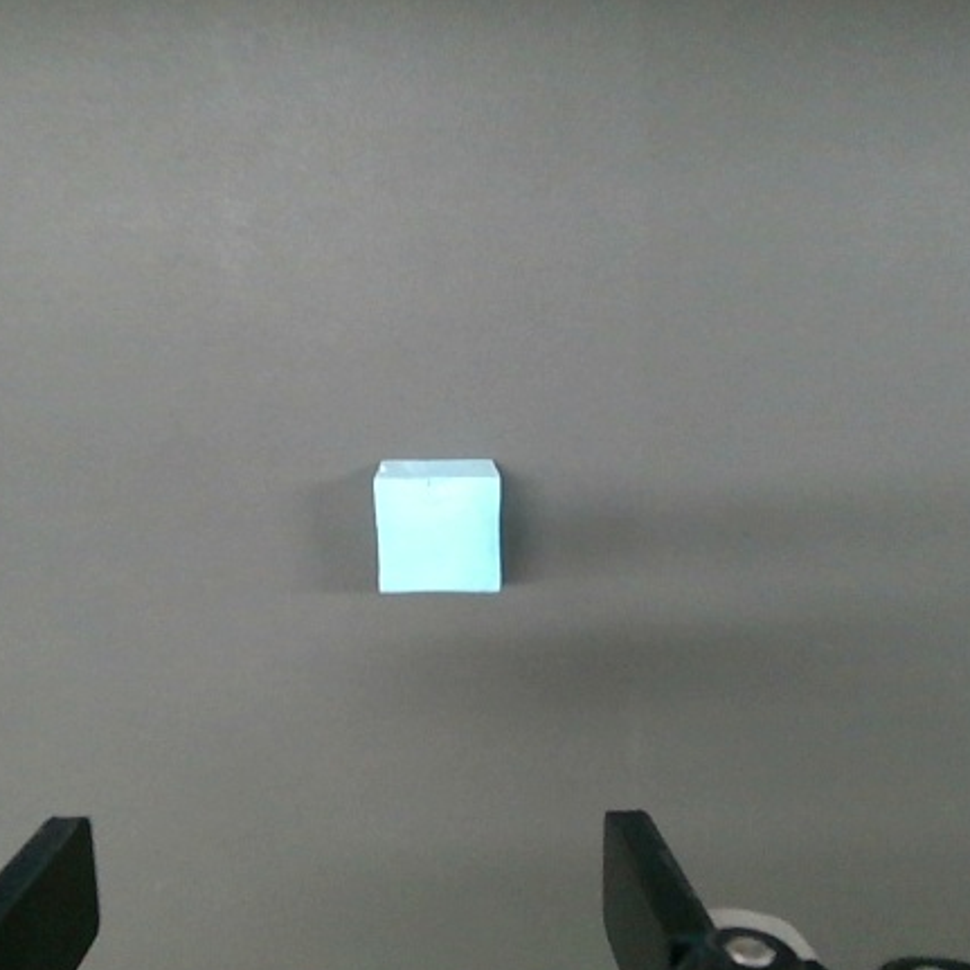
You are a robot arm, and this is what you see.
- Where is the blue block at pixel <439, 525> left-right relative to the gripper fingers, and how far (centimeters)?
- 2.6 centimeters to the right
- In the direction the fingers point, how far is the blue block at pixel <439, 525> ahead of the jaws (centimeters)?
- 26.9 centimeters
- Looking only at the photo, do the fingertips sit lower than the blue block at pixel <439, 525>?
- yes
